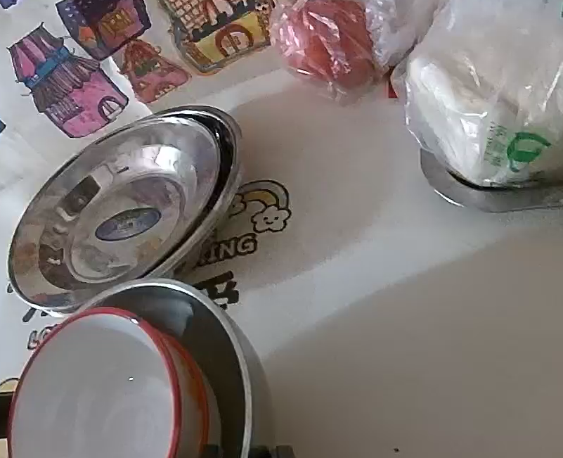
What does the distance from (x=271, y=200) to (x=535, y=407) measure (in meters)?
0.183

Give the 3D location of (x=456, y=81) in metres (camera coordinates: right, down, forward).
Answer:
(0.073, -0.064, 0.205)

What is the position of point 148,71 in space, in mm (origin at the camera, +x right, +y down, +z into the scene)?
(-101, -127, 389)

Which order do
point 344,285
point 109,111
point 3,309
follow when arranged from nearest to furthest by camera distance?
point 344,285, point 3,309, point 109,111

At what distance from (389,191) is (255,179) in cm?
8.7

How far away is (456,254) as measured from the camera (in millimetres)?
229

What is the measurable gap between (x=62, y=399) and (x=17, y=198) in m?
0.336

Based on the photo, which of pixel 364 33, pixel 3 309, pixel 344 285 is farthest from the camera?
pixel 3 309

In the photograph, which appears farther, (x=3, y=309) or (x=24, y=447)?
(x=3, y=309)

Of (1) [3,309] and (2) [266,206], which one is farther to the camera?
(1) [3,309]

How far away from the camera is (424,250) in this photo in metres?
0.238

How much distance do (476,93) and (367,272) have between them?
0.321ft

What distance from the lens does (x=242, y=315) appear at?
10.05 inches

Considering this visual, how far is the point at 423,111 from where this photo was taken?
0.230m

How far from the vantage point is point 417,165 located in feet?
0.896

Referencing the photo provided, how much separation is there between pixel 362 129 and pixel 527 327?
159mm

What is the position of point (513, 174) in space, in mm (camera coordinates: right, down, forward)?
(98, -27, 205)

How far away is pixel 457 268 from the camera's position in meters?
0.225

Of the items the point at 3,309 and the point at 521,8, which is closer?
the point at 521,8

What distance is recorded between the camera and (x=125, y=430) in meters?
0.159

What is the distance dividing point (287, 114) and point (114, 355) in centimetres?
22.5

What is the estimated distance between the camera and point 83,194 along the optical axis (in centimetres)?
35.5

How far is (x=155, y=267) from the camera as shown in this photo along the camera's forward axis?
258mm
